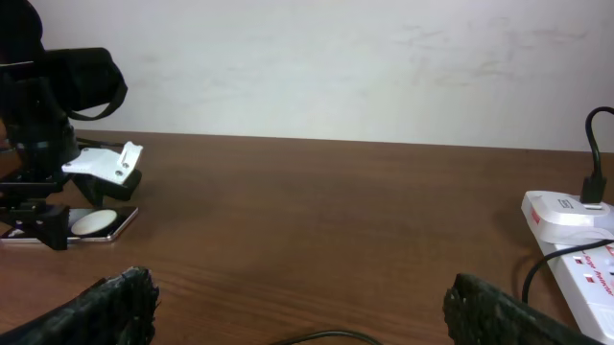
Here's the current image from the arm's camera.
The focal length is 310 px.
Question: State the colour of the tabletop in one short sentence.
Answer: The tabletop is brown.

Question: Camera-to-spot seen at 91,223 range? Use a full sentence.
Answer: The spot seen at 91,223 lies at roughly 0.424m from the camera.

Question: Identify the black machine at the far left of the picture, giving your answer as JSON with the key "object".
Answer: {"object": "robot arm with a gripper"}

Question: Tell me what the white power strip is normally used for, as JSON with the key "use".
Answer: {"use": "supplying mains power to several plugged-in devices"}

